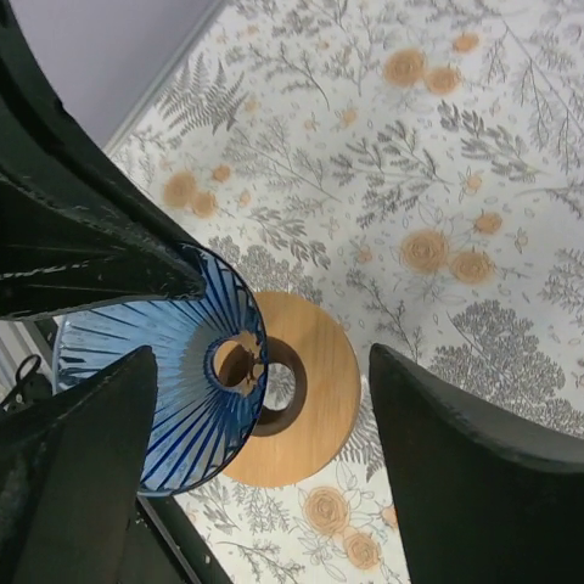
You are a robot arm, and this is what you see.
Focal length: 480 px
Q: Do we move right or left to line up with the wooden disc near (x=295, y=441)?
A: right
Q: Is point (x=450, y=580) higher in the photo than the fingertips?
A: no
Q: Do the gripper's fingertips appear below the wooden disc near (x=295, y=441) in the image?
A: no
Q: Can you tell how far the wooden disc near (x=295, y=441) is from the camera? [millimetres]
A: 280 millimetres
